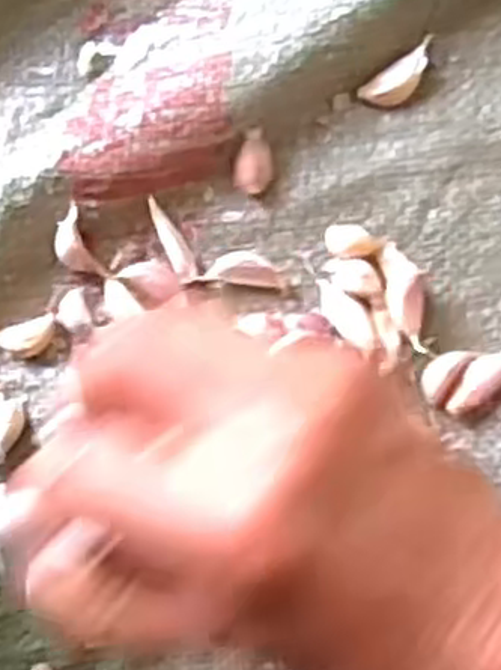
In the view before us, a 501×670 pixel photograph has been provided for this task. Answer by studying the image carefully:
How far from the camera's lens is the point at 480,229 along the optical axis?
1.226 feet

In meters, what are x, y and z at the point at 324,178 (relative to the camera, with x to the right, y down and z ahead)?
(0.026, -0.055, 0.376)

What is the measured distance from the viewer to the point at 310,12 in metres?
0.362

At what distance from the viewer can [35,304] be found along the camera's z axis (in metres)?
0.372

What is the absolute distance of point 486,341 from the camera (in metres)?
0.375

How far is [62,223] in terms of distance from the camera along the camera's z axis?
36.2 cm

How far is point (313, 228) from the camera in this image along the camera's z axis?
37.6 cm

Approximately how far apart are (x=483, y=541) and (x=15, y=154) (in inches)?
8.13

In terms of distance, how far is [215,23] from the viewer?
36.9 centimetres

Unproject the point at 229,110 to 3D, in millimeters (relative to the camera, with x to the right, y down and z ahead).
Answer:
(-7, -76, 360)

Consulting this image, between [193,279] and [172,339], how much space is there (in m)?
0.123

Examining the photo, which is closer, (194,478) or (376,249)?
(194,478)

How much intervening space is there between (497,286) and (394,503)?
14.7 cm

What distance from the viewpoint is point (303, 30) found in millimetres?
361

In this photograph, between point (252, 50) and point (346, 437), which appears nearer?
point (346, 437)

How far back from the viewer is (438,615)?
0.245 metres

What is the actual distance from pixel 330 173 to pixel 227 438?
16.4 centimetres

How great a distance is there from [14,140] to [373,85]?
12.7 cm

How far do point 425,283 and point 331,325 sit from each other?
36 millimetres

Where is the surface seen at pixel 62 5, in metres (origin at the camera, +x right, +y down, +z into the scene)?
(-0.067, -0.117, 0.372)

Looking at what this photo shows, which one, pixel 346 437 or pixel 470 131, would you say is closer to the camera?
pixel 346 437
